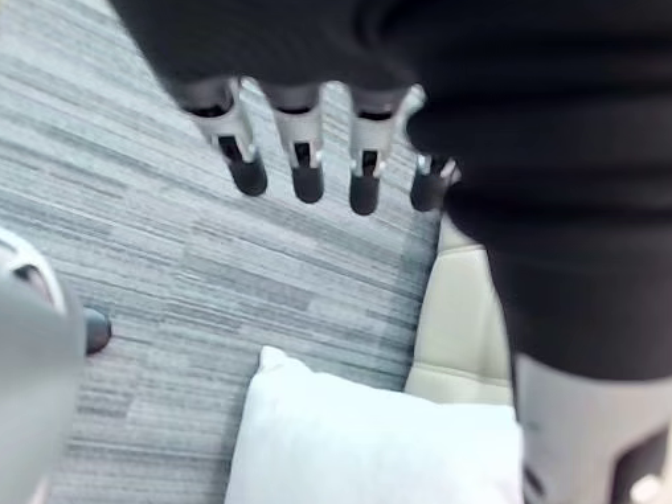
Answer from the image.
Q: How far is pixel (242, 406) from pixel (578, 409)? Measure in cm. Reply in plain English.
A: Roughly 60.8 centimeters.
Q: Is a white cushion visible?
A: yes
